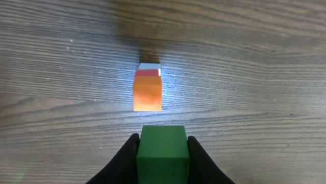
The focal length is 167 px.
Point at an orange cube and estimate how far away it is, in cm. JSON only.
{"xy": [147, 96], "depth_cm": 15.3}
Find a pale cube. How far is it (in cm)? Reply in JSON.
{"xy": [150, 66], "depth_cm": 19.8}
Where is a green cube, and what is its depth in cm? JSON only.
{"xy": [163, 148], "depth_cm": 8.5}
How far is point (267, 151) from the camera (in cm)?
28.2
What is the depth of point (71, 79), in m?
0.218
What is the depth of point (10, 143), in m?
0.251
